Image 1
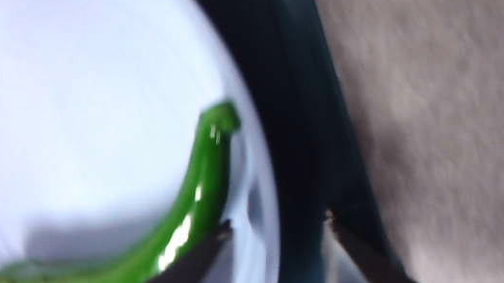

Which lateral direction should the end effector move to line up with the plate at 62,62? left
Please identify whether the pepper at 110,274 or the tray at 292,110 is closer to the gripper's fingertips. the tray
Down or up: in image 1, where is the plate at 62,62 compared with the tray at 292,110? up
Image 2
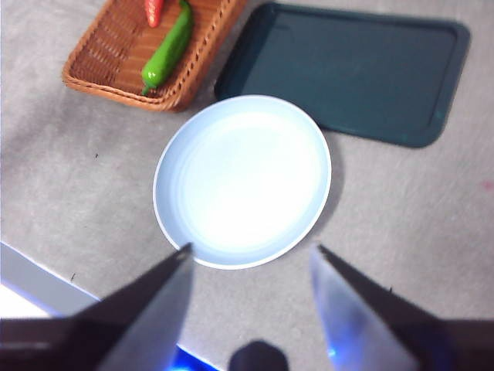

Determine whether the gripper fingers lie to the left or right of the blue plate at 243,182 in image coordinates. right
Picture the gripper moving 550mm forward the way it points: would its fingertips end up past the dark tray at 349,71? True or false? true
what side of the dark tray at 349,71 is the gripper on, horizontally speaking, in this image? left
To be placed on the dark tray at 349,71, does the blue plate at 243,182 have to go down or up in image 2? up
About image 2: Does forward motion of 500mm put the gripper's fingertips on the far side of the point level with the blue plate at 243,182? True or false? true
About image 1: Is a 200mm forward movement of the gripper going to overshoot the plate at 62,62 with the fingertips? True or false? true
